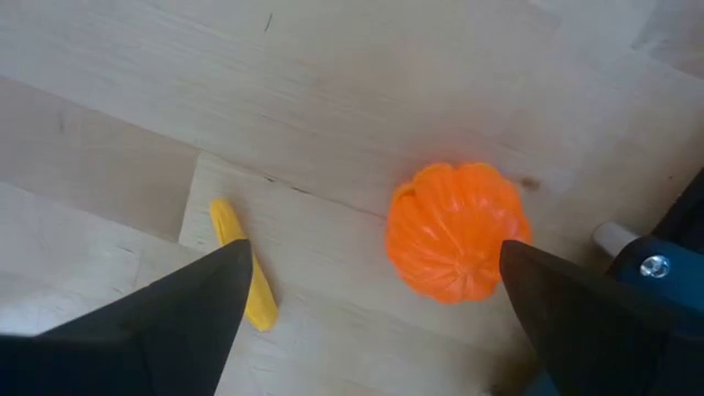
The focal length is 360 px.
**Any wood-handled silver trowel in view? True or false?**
false

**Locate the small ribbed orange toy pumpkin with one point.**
(457,231)

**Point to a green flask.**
not visible

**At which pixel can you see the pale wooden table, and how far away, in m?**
(329,98), 0.134 m

